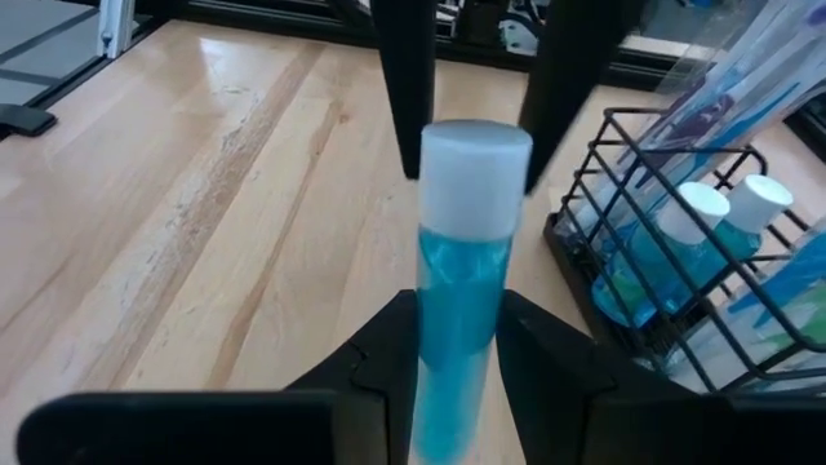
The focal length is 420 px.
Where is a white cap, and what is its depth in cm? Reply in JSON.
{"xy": [474, 150], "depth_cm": 8.8}
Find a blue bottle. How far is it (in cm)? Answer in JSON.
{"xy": [678, 230], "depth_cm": 19.0}
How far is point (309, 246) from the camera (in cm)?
27.3
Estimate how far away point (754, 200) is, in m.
0.194
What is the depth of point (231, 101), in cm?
37.9
